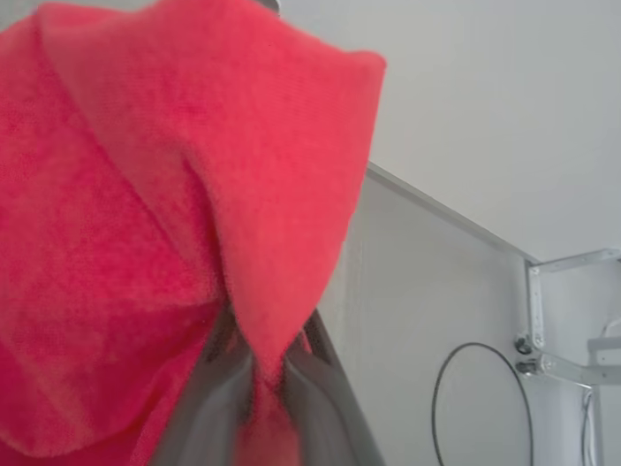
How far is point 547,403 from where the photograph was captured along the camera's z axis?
0.751 metres

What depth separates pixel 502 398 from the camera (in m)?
0.747

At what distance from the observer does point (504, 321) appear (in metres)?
0.783

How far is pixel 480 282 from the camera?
0.815 metres

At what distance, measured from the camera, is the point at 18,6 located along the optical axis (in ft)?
0.721

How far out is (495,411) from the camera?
29.35 inches

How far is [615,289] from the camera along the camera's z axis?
3.044 feet

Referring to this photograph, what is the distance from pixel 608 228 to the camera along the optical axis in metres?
0.764

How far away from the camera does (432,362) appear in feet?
2.489
